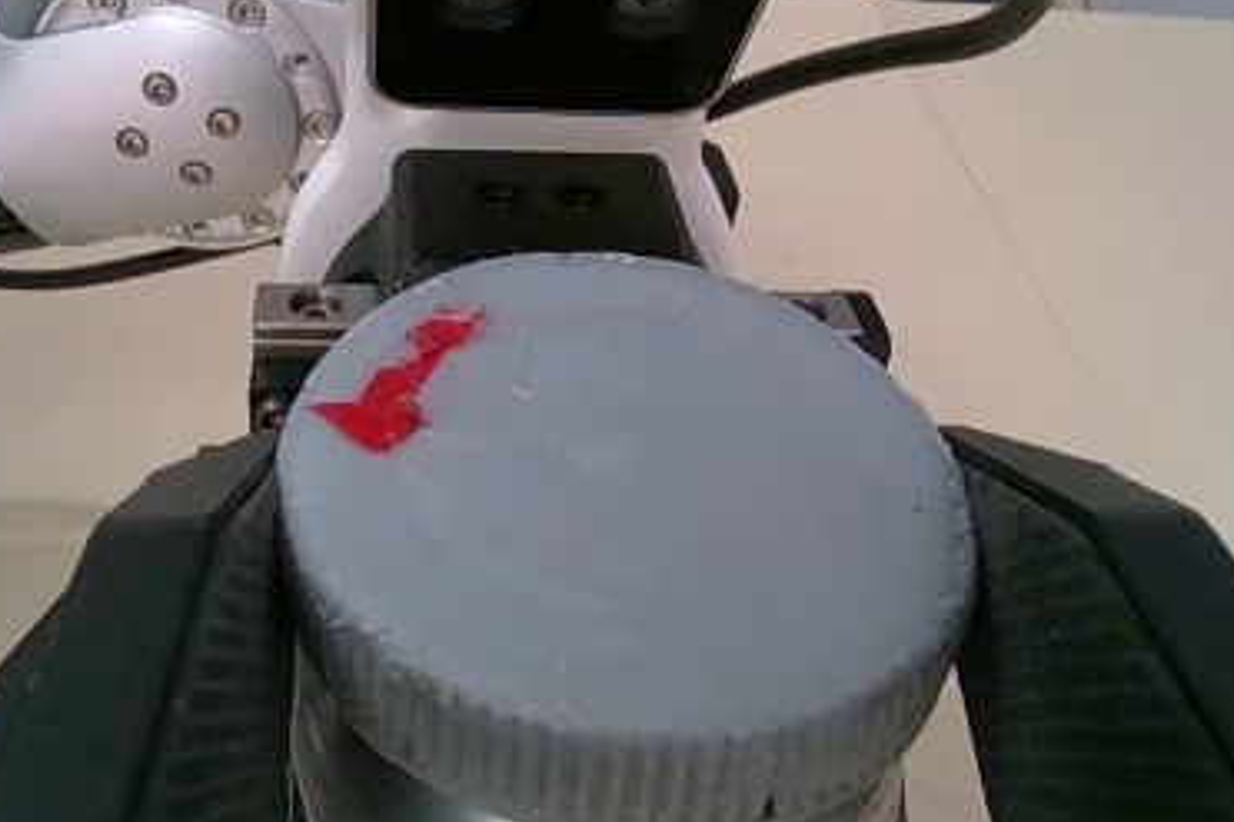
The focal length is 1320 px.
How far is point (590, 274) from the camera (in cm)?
10.7
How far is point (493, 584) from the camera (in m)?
0.082
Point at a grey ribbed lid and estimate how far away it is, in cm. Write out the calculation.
Location: (630, 550)
Opposite edges: (291, 549), (969, 549)
Apparent span = 969 - 291 = 678 px
Real span: about 4.4 cm
Depth = focal length * real span / apparent span = 1320 * 4.4 / 678 = 8.6 cm
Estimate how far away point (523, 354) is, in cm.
9.9
